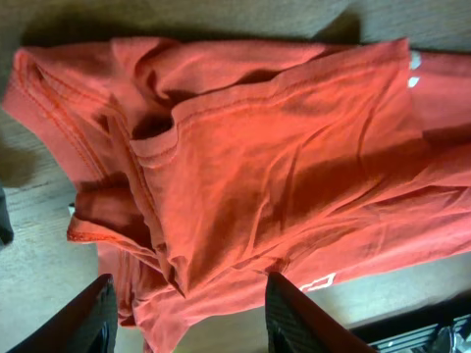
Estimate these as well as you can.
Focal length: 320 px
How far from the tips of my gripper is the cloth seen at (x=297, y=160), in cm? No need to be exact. The gap between the jaw tips and the cloth seen at (x=297, y=160) is about 14 centimeters.
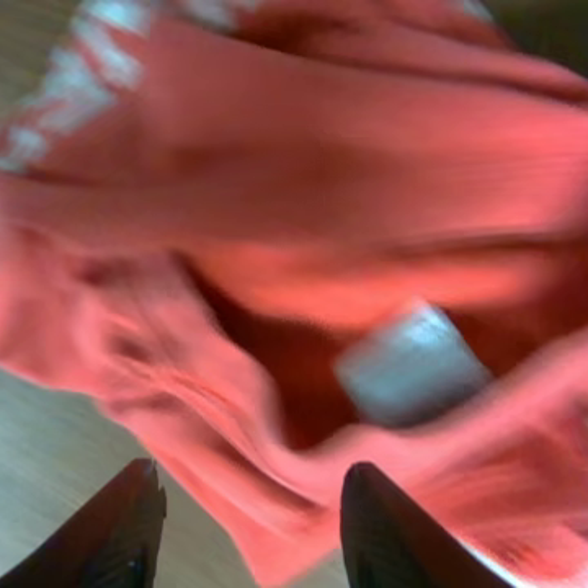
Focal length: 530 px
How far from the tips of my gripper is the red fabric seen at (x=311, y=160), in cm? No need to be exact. The gap between the jaw tips and the red fabric seen at (x=311, y=160) is about 8 centimeters.
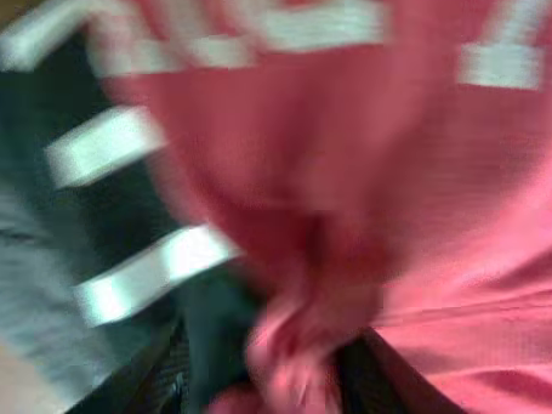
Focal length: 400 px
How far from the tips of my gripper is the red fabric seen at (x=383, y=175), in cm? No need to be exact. The gap between the jaw tips and the red fabric seen at (x=383, y=175) is about 6 centimeters.
